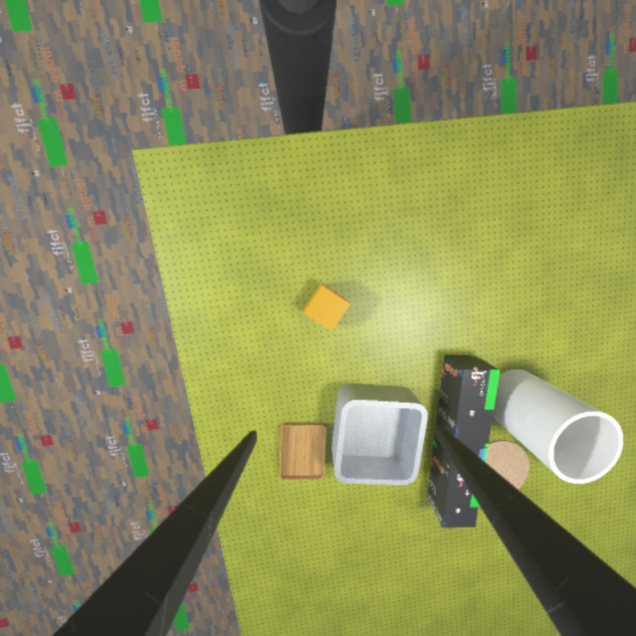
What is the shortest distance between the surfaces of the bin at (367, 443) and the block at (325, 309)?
About 90 millimetres
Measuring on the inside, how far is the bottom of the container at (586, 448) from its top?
About 138 millimetres
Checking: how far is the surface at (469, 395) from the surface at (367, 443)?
About 170 millimetres
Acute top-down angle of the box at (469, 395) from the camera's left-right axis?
About 87°
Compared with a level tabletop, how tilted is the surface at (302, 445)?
About 0°
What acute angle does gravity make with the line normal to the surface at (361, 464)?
About 90°
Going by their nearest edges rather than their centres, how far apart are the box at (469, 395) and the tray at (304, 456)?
About 168 millimetres
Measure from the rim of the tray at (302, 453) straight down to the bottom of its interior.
About 8 millimetres
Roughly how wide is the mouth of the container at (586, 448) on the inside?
About 81 millimetres
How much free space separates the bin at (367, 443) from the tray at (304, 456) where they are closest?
About 10 millimetres
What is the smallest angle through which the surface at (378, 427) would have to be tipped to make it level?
About 0°
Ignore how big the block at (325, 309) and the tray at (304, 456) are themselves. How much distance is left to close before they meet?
About 146 millimetres
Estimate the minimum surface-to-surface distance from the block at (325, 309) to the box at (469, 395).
About 166 millimetres
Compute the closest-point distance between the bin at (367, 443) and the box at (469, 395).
About 38 millimetres
